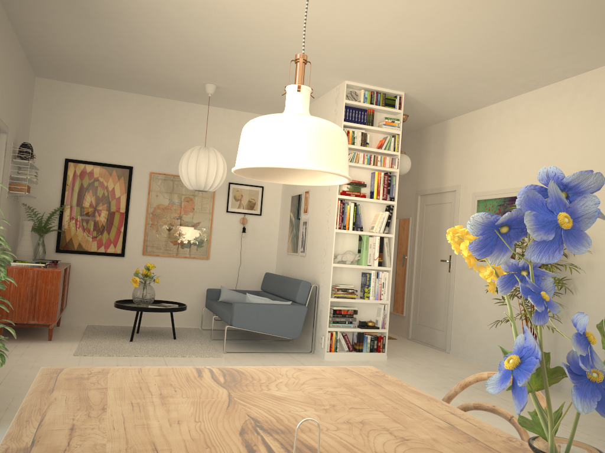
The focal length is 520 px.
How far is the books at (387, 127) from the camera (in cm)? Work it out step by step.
Opposite edges: (378, 126), (400, 129)
Actual size: about 25.1 cm
Size in pixels = sqrt((400 - 378)^2 + (129 - 126)^2) = 22 px
Depth = focal length * actual size / size in pixels = 520 * 25.1 / 22 = 593.3 cm
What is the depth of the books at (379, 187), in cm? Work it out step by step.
Opposite edges: (380, 172), (379, 199)
Actual size: about 30.1 cm
Size in pixels = sqrt((380 - 379)^2 + (199 - 172)^2) = 27 px
Depth = focal length * actual size / size in pixels = 520 * 30.1 / 27 = 579.7 cm
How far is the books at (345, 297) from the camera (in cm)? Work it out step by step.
Opposite edges: (331, 296), (355, 297)
Actual size: about 25.8 cm
Size in pixels = sqrt((355 - 331)^2 + (297 - 296)^2) = 24 px
Depth = focal length * actual size / size in pixels = 520 * 25.8 / 24 = 559.0 cm
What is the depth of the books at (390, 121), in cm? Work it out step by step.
Opposite edges: (381, 121), (400, 122)
Actual size: about 20.9 cm
Size in pixels = sqrt((400 - 381)^2 + (122 - 121)^2) = 19 px
Depth = focal length * actual size / size in pixels = 520 * 20.9 / 19 = 572.0 cm
